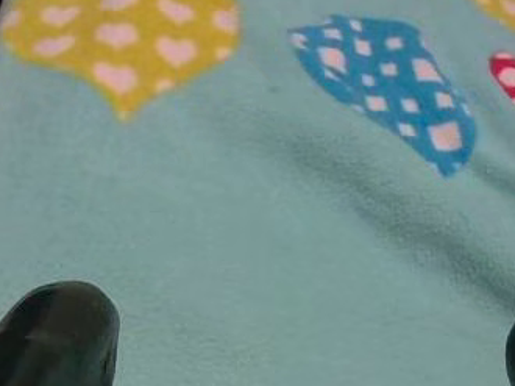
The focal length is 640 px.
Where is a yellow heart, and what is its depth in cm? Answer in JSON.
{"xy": [141, 35], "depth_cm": 33.2}
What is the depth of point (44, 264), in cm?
24.3
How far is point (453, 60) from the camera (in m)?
0.428
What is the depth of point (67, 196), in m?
0.264
